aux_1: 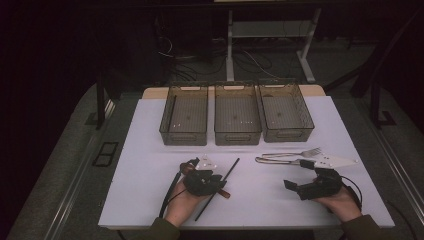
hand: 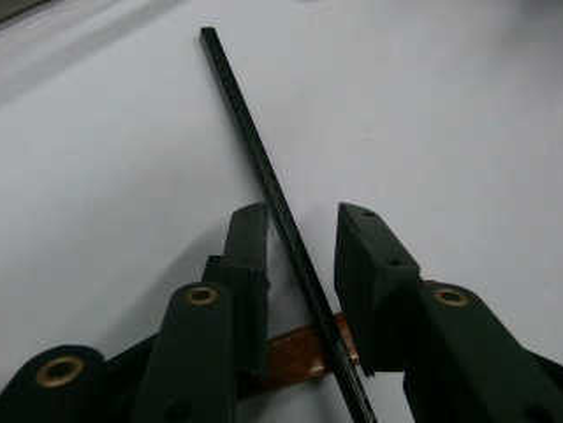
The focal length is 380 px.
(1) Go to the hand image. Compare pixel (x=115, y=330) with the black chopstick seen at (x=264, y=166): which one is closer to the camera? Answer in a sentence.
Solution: I'd say pixel (x=115, y=330).
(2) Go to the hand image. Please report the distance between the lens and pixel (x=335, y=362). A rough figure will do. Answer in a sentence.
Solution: Pixel (x=335, y=362) sits about 4 inches away.
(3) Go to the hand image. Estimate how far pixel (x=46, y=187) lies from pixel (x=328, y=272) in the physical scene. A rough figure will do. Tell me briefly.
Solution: Estimated: 4 inches.
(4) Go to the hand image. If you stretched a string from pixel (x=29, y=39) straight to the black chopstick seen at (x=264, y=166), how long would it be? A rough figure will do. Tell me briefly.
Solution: Roughly 4 inches in a straight line.
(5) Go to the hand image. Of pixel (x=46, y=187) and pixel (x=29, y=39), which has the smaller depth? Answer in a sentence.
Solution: Pixel (x=46, y=187) is the nearer one.
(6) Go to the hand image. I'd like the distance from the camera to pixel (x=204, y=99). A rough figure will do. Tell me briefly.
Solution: About 6 inches from the camera.
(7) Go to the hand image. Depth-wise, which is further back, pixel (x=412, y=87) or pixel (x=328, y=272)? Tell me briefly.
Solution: pixel (x=412, y=87)
